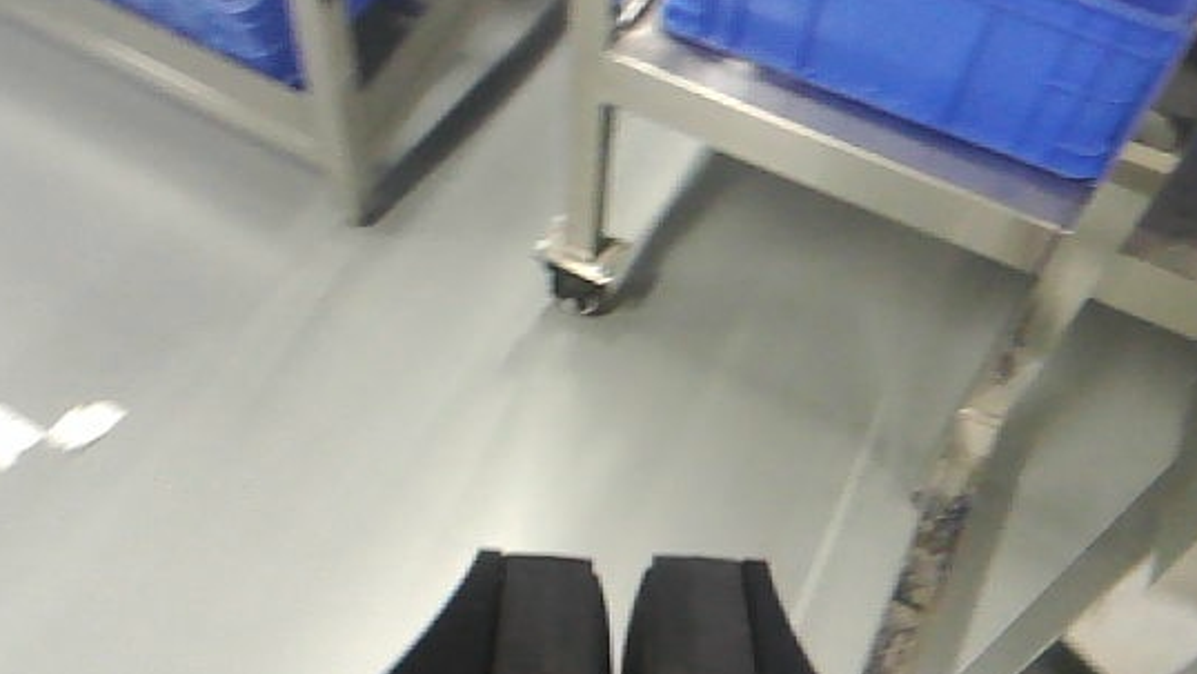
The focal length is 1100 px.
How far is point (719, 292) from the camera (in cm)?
128.0
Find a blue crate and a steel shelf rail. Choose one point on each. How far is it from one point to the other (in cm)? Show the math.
Blue crate: pixel (1020, 30), depth: about 84.9 cm
Steel shelf rail: pixel (341, 123), depth: about 116.7 cm
Gap in the image plane: about 59.4 cm
Depth gap = 116.7 - 84.9 = 31.8 cm
Total distance = sqrt(gap in the image plane^2 + depth gap^2) = sqrt(59.4^2 + 31.8^2) = 67.4 cm
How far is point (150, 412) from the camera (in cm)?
116.2
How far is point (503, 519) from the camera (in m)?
1.11
